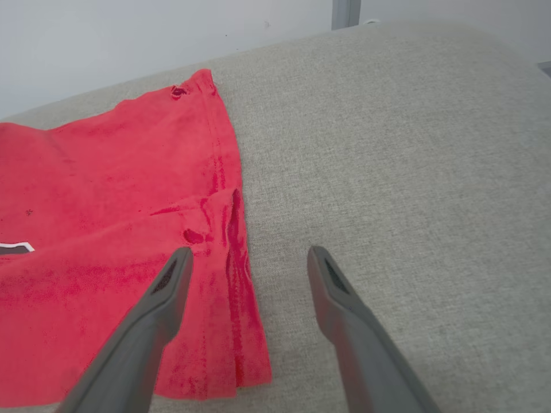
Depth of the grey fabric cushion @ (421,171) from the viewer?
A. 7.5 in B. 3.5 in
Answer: A.
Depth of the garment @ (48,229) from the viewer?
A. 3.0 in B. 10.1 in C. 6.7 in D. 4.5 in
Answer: C.
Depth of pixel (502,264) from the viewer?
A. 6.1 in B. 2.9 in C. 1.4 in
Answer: A.
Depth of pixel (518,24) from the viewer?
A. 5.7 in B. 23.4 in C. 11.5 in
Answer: B.
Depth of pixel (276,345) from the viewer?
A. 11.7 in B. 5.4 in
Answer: B.
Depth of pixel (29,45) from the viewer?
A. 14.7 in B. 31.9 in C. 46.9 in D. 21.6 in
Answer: A.
